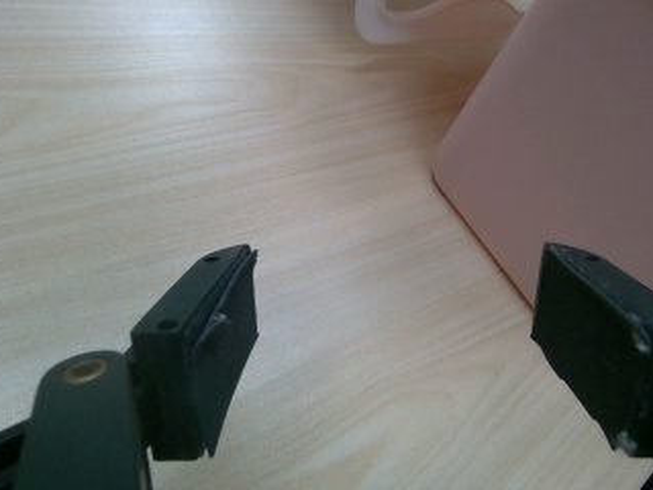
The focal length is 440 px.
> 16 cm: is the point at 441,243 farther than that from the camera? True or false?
true
